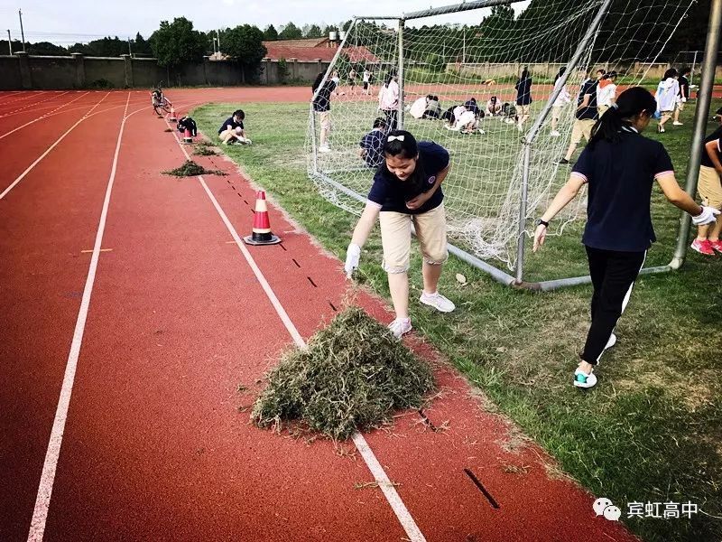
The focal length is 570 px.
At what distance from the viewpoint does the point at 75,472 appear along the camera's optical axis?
3283 mm

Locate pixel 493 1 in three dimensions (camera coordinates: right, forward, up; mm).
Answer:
(1312, 5652, 2674)

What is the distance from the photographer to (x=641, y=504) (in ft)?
9.60

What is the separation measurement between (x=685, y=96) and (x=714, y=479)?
16855mm

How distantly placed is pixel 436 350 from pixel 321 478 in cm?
171

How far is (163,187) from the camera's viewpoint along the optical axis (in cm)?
1075

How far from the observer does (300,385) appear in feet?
12.2

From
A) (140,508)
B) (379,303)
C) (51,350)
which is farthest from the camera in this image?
(379,303)

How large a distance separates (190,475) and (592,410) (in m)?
2.53

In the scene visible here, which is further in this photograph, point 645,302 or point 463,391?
point 645,302

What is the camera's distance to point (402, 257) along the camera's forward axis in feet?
14.8

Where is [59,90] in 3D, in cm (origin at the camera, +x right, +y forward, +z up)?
(-2061, 3888, 1229)

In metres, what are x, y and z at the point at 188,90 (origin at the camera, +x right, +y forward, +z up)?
(-12.34, 40.66, 12.85)

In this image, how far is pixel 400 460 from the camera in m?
3.34

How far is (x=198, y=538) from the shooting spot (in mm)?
2822

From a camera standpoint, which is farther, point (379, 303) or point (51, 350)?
point (379, 303)

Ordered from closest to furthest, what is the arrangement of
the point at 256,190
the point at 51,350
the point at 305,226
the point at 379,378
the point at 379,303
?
the point at 379,378, the point at 51,350, the point at 379,303, the point at 305,226, the point at 256,190

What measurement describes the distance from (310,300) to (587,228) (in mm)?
2813

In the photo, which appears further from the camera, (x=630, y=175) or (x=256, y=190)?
(x=256, y=190)

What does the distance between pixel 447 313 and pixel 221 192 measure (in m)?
6.25

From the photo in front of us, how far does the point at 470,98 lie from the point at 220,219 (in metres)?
7.97

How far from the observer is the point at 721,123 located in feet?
22.4

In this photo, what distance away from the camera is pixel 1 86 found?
123 feet
